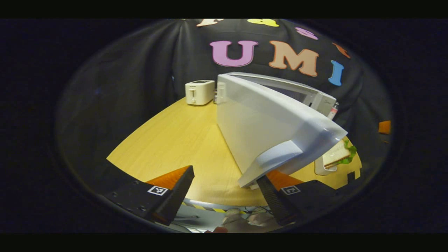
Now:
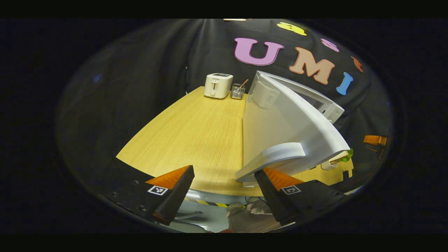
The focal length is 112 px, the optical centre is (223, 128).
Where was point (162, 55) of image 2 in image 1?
[145, 70]
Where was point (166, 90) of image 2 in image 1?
[155, 101]
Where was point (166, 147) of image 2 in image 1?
[140, 152]
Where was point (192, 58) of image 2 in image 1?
[175, 69]
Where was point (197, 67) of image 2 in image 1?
[181, 77]
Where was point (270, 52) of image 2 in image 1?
[245, 51]
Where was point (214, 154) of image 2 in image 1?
[176, 158]
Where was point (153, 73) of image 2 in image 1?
[139, 87]
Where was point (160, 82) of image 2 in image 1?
[148, 94]
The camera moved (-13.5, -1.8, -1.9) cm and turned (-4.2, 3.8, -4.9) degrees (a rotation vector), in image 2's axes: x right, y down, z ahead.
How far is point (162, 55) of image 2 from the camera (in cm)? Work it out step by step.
Match in image 1: (145, 70)
Lens distortion: too large to triangulate
Depth ≈ 44.5 cm
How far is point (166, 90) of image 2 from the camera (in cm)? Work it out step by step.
Match in image 1: (155, 101)
Lens distortion: too large to triangulate
Depth ≈ 66.0 cm
